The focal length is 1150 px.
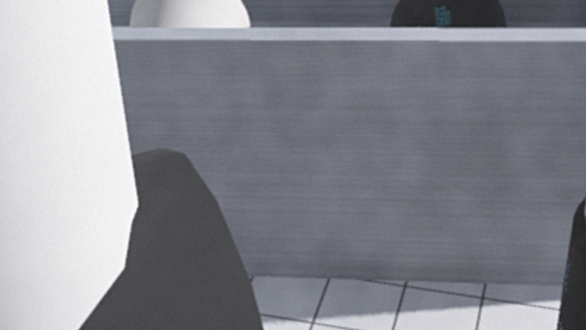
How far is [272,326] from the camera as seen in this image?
0.494 metres

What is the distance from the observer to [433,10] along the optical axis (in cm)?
60.0

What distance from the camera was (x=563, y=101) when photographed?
46.4 cm

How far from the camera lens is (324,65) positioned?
461 mm

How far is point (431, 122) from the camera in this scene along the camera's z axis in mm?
472

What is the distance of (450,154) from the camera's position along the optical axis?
1.576ft

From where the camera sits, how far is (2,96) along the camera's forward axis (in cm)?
21.2

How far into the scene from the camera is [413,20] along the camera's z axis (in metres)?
0.605

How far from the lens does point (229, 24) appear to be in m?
0.616
